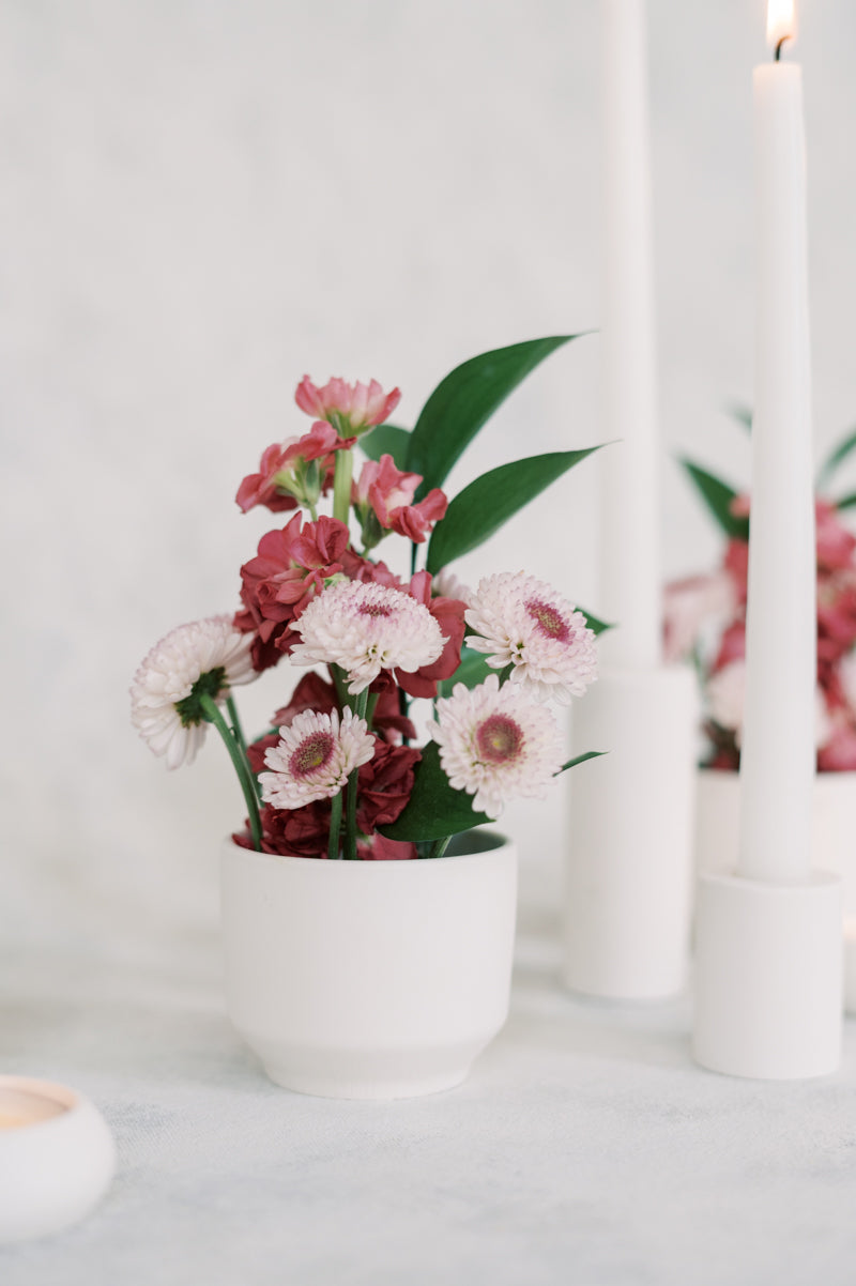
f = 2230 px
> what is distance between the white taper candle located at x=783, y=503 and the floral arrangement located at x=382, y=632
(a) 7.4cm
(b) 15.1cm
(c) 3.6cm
b
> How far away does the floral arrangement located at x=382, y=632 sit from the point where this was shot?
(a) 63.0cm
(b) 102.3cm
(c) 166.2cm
a
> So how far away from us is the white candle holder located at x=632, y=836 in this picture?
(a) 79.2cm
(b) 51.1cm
a
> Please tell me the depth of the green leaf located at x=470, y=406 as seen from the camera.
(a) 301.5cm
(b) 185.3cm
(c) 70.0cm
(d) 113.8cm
c
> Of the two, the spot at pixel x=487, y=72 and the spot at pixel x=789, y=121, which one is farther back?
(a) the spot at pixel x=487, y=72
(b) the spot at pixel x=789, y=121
a
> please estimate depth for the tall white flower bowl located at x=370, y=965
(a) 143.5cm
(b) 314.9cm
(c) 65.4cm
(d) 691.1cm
c
